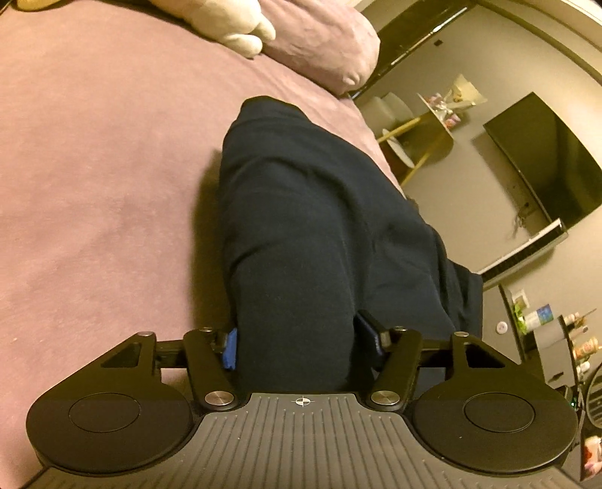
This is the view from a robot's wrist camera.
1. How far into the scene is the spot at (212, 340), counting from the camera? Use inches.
Approximately 3.9in.
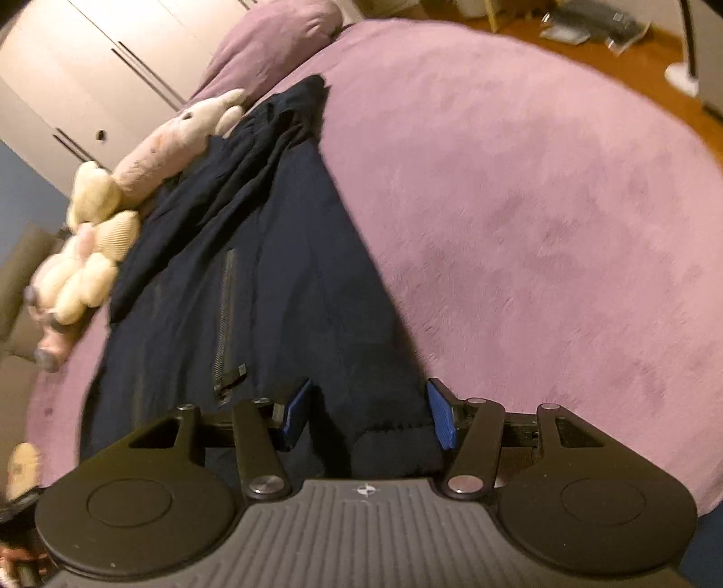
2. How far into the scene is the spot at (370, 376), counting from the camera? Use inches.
Approximately 5.2in.
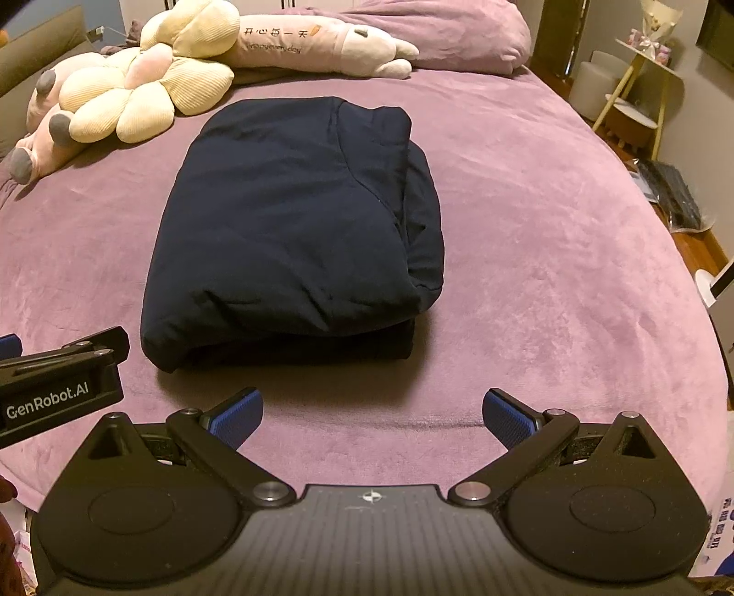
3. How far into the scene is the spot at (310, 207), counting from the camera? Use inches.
Approximately 9.3in.
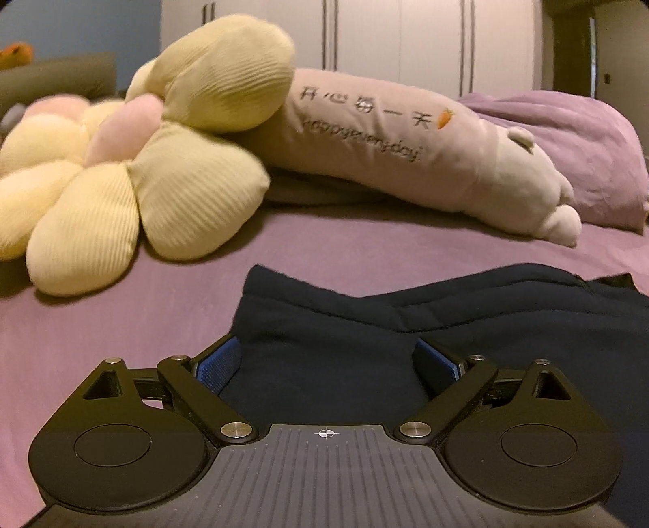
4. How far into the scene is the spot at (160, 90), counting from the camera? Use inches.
Approximately 13.4in.
